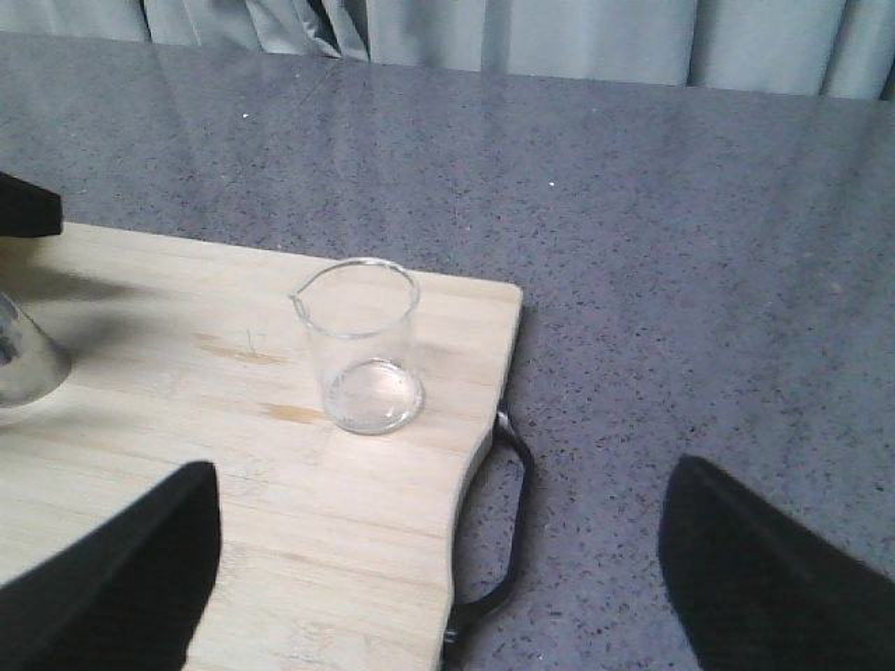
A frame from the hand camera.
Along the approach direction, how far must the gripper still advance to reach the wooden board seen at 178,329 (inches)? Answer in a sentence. The approach depth from the fingertips to the wooden board seen at 178,329 is about 8.9 in.
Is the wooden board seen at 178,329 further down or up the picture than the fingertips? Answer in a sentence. The wooden board seen at 178,329 is further up in the picture.
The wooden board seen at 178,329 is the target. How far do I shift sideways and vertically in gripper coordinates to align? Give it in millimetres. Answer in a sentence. The sideways and vertical offset from the gripper's axis to the wooden board seen at 178,329 is 136 mm left and 55 mm down.
